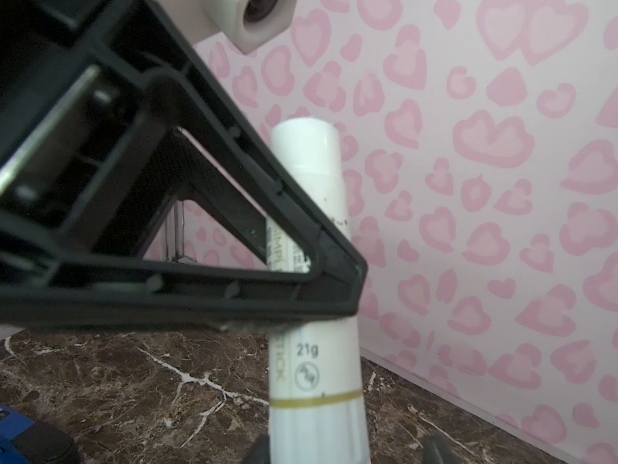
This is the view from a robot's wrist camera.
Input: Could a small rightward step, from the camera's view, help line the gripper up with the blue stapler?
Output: no
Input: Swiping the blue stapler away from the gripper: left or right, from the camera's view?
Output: left
